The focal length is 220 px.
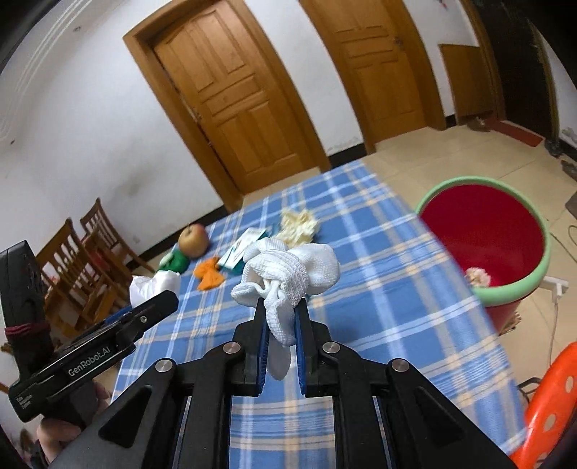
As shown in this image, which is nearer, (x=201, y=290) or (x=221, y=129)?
(x=201, y=290)

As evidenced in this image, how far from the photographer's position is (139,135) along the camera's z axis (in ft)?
4.679

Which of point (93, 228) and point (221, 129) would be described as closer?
point (93, 228)

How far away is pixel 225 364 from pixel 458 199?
42.7cm

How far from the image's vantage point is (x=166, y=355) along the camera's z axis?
0.279 m

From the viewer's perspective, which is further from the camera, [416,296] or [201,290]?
[201,290]

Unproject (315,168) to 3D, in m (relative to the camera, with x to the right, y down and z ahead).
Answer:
(0.298, -0.726, 1.977)

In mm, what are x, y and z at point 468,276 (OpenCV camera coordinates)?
(406, 68, 360)

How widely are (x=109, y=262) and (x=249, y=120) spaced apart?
1.657 meters

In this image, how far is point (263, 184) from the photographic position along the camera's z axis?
6.964 ft

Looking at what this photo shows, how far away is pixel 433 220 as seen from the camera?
330 millimetres

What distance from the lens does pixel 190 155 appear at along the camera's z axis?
1619mm

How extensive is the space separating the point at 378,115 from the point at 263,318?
2.238 meters

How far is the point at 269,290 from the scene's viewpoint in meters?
0.109

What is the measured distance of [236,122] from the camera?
68.25 inches

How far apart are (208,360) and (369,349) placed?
0.164 m

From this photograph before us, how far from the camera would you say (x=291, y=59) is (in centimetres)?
122.0
